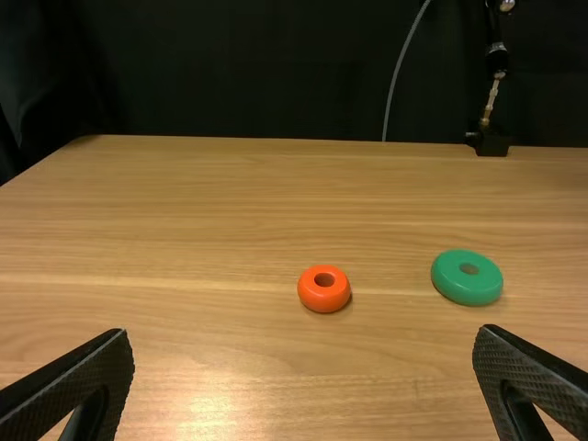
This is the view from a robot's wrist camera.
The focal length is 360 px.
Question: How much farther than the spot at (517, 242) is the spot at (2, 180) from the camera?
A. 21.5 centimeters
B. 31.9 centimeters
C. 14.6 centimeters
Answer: A.

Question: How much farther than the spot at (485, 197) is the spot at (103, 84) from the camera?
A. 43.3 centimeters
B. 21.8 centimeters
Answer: B.

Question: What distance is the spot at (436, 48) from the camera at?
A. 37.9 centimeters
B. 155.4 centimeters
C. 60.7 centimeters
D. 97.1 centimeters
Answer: C.

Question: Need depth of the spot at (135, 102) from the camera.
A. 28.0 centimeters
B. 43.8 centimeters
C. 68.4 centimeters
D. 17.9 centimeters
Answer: C.

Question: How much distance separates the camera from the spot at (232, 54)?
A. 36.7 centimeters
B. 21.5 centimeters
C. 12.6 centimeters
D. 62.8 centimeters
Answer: D.

